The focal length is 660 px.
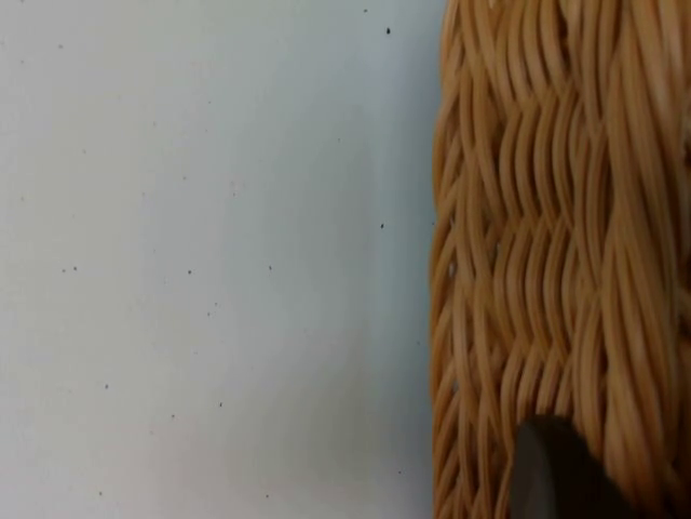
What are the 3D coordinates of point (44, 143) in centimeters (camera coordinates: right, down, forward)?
(-7.5, -3.1, 16.4)

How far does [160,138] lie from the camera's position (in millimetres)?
176

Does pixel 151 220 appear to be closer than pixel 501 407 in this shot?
No

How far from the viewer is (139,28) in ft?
0.562

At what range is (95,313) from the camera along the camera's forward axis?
173 mm

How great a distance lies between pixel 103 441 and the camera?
17.5 cm

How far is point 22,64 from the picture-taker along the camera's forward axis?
16.1cm

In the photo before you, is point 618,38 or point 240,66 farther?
point 240,66

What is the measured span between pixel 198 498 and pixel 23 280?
78 millimetres

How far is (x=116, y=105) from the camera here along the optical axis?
171mm

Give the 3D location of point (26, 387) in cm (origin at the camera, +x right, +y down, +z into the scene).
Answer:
(-7.9, 2.8, 16.3)

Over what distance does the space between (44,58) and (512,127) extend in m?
0.115

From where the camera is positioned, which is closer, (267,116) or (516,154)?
(516,154)

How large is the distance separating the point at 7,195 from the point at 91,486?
77 mm

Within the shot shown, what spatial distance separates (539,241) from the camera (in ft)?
0.385

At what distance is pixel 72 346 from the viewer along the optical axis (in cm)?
17.0

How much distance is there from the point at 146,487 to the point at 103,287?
0.185 ft

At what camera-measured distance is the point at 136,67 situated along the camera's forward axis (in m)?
0.172

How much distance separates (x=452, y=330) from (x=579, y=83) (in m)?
0.056

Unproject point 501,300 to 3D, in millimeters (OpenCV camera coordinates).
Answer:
(29, 5, 125)

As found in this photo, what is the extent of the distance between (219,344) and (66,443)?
1.79 inches
